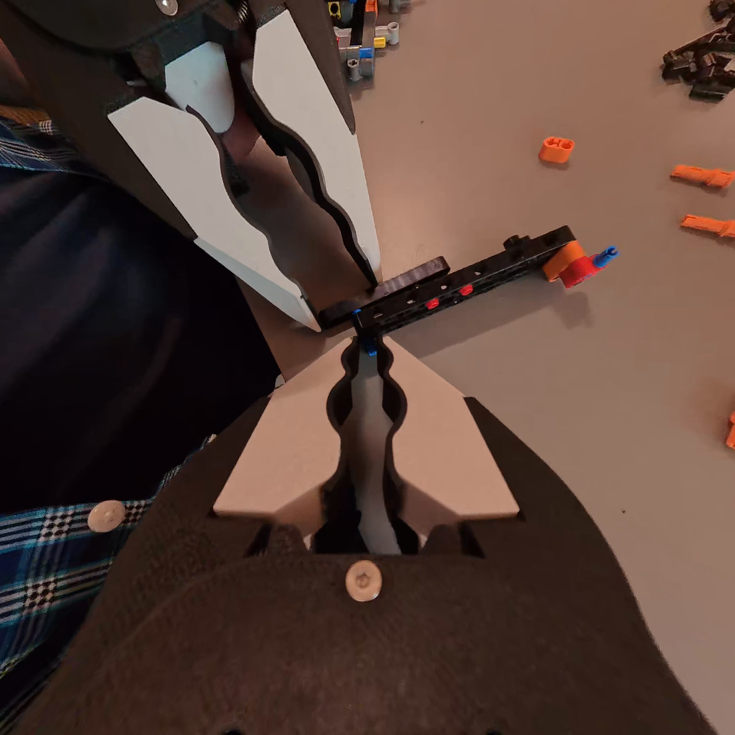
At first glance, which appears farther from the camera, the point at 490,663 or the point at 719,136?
the point at 719,136

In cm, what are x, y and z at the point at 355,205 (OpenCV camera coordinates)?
(-0.5, -7.1, 13.5)

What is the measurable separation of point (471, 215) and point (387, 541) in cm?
17.0

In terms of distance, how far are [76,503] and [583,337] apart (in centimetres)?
23.4

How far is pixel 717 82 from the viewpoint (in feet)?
0.557

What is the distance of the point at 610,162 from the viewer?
16.8 cm

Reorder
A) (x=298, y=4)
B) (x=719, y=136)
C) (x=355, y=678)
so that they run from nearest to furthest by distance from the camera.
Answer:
(x=355, y=678) → (x=298, y=4) → (x=719, y=136)

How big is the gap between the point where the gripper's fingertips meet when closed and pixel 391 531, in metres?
0.088

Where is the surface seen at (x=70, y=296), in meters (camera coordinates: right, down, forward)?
(-0.134, -0.032, 0.139)

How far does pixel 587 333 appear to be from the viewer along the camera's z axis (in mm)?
146

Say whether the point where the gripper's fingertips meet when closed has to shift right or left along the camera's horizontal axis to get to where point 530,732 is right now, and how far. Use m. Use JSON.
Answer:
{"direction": "right", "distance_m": 0.019}

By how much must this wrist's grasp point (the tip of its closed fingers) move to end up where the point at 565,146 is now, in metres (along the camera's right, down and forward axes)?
(0.108, -0.106, 0.016)

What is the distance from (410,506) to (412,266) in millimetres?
130

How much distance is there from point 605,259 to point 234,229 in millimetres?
152

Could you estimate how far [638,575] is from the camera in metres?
0.118

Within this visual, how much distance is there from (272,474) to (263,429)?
1.5 cm

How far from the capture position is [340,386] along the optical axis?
0.100m

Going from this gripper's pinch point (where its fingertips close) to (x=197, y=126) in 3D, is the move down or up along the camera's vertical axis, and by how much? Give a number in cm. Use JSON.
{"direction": "up", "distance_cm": 6.9}

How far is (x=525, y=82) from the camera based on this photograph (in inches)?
7.50

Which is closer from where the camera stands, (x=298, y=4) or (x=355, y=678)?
(x=355, y=678)

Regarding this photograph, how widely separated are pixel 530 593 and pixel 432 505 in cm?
2.2

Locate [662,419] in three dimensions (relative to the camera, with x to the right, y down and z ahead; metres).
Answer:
(0.126, 0.022, 0.132)

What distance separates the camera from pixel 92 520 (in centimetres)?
10.9

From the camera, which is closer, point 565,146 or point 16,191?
point 16,191

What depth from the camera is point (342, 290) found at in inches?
6.63

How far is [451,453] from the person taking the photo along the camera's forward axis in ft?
0.251

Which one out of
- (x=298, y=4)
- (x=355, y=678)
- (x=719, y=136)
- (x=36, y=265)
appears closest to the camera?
(x=355, y=678)
